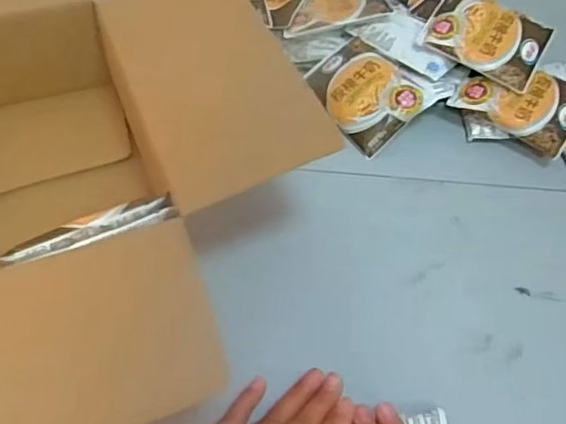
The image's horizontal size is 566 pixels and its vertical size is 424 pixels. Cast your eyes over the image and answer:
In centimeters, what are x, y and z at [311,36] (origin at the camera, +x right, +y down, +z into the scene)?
(3.5, -21.1, 68.1)

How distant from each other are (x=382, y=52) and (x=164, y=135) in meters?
0.318

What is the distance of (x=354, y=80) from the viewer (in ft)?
2.093

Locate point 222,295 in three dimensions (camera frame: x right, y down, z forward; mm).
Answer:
(-59, 82, 554)

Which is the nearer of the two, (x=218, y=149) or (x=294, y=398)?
(x=294, y=398)

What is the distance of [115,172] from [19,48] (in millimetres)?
156

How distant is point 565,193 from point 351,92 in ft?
0.837

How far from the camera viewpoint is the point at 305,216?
0.559 m

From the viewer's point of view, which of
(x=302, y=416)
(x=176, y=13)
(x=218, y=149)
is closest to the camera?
(x=302, y=416)

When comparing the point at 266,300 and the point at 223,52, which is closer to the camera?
the point at 223,52

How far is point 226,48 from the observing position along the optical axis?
0.503 metres

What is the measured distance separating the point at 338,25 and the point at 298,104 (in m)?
0.260

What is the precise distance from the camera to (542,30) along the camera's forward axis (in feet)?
2.157

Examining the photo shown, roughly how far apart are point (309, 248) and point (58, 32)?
1.111 ft

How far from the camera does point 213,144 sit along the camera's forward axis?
1.510ft

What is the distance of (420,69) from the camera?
648 mm

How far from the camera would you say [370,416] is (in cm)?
40.4

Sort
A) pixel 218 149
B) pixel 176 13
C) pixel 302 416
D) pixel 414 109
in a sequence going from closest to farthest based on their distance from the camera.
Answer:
pixel 302 416 < pixel 218 149 < pixel 176 13 < pixel 414 109

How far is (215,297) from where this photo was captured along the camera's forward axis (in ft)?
1.813

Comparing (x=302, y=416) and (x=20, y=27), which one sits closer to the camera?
(x=302, y=416)

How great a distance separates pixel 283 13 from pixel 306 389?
0.476 meters

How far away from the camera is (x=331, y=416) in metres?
0.399

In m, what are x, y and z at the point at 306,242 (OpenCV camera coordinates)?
(0.024, 0.031, 0.563)
